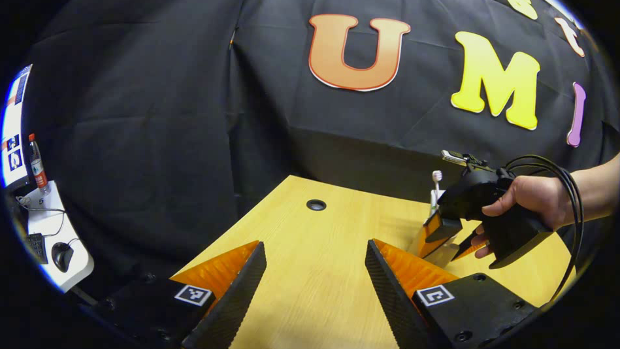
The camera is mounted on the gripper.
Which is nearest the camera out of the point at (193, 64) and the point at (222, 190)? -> the point at (193, 64)
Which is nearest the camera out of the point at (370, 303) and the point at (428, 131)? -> the point at (370, 303)
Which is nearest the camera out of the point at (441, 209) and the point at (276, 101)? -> the point at (441, 209)
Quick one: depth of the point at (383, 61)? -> 51.6 centimetres
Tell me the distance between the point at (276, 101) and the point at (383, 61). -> 37.0 centimetres
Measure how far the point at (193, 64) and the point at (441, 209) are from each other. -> 73.8 centimetres
